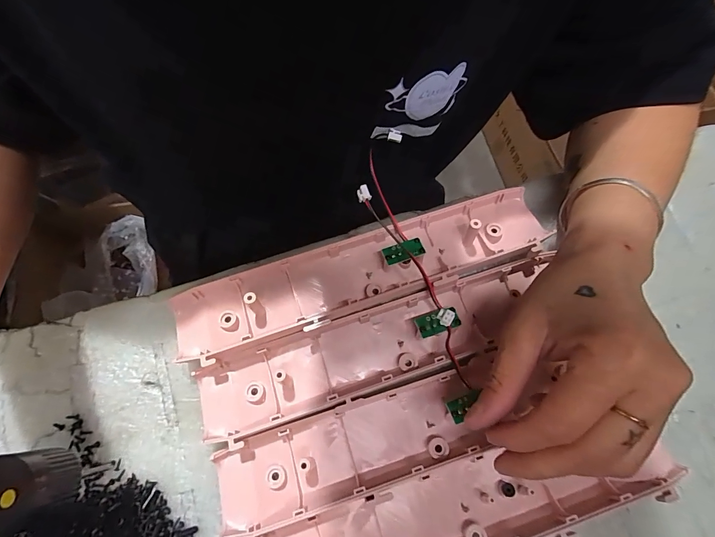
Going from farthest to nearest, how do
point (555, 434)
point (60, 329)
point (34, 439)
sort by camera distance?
1. point (60, 329)
2. point (34, 439)
3. point (555, 434)

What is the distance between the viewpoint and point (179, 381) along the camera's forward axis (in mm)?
244

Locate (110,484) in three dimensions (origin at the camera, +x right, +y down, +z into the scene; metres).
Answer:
(-0.157, 0.137, 0.225)

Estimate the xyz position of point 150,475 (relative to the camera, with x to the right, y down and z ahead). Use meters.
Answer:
(-0.134, 0.134, 0.229)

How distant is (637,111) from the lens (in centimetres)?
24.6

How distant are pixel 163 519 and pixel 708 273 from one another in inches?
16.59

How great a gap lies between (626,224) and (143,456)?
1.084ft

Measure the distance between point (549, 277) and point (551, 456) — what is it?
87 millimetres

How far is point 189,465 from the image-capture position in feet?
0.761

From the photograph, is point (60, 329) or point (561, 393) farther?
point (60, 329)

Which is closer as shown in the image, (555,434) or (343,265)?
(555,434)

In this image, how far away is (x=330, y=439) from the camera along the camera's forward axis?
23.6 centimetres

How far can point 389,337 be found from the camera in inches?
10.14

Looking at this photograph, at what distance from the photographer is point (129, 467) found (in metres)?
0.229

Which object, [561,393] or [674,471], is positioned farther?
[674,471]

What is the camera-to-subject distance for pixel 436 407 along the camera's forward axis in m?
0.244

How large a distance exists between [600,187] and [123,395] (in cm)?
34.1

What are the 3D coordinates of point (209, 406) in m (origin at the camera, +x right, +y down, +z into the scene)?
(-0.098, 0.091, 0.234)

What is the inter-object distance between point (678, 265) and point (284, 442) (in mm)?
348

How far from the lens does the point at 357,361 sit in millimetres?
250

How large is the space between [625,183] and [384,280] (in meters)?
0.165

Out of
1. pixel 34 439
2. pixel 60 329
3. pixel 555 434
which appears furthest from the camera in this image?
pixel 60 329

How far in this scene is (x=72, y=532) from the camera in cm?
20.9
